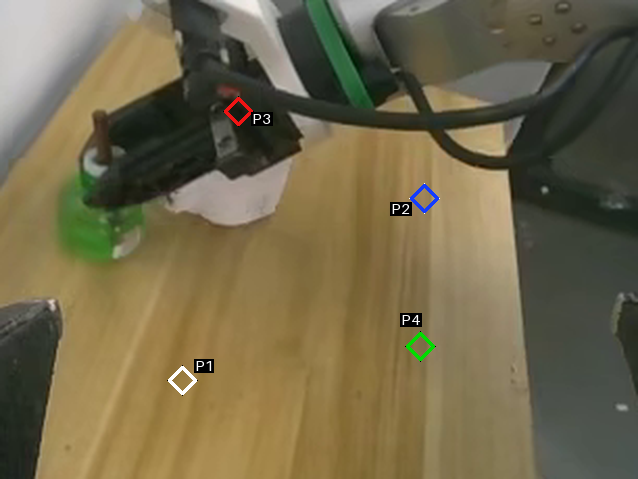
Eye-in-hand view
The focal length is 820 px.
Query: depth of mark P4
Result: 0.415 m
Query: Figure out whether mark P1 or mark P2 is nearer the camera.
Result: mark P1
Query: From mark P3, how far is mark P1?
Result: 0.123 m
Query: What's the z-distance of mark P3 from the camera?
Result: 0.329 m
